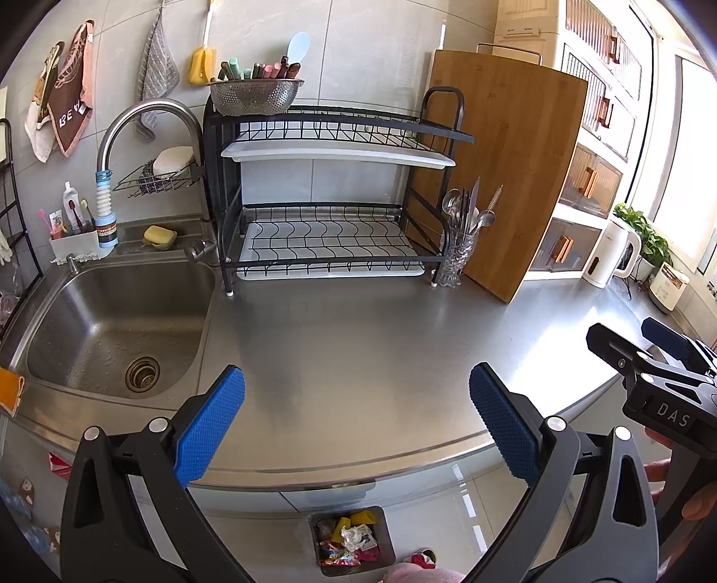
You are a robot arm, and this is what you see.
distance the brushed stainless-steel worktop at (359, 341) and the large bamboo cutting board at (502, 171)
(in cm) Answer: 41.7
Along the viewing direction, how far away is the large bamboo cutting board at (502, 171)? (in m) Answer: 0.448
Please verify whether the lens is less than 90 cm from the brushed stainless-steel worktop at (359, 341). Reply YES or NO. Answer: YES
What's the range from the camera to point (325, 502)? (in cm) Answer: 50.1
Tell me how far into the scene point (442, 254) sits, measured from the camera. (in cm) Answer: 50.6
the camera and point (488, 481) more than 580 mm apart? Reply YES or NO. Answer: YES
